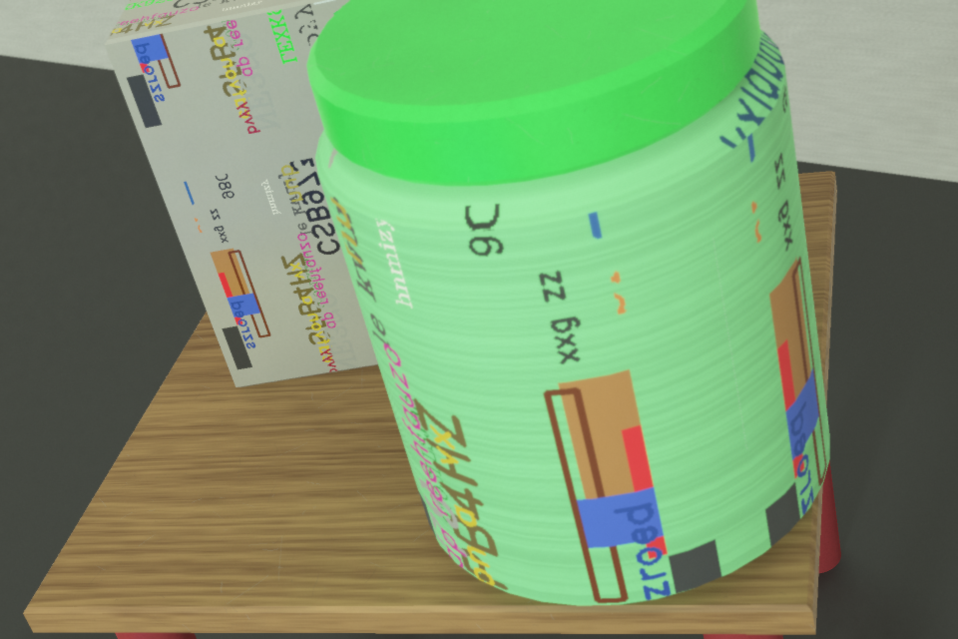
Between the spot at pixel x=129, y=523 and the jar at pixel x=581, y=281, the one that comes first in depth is the jar at pixel x=581, y=281.
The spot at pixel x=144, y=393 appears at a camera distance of 0.64 m.
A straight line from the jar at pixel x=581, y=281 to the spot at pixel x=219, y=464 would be 0.15 m long.
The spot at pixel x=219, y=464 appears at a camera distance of 0.37 m.
